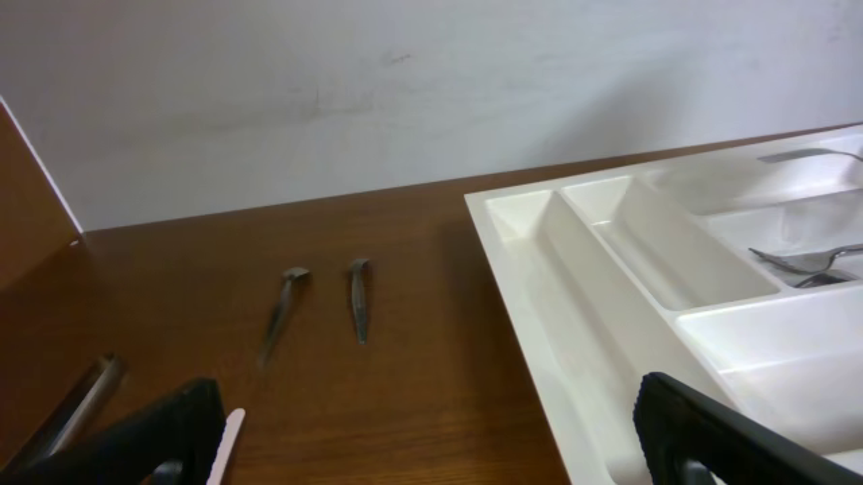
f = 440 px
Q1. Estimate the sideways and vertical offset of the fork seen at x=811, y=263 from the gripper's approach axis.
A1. 31.2 centimeters to the right, 10.0 centimeters down

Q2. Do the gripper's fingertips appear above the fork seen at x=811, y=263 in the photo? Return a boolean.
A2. false

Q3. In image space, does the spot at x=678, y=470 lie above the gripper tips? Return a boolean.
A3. false

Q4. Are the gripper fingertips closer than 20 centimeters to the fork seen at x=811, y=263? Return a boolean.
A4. false

